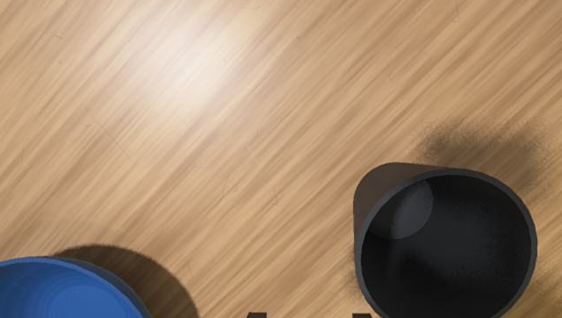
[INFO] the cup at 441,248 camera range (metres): 0.229
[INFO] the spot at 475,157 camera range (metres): 0.253
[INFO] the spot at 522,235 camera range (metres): 0.167
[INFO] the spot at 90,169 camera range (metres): 0.271
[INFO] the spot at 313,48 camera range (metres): 0.249
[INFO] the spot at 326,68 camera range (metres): 0.250
